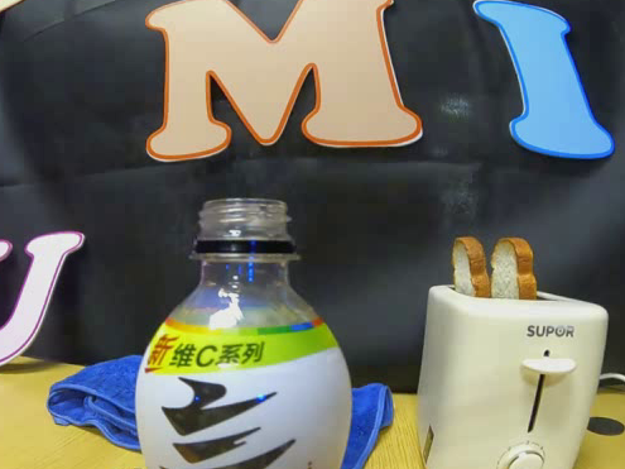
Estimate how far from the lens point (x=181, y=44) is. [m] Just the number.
0.533
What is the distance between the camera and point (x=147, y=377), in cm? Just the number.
9.4
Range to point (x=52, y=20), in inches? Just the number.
24.3
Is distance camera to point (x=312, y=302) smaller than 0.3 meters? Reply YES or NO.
NO
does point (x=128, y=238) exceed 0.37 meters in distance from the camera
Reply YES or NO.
YES
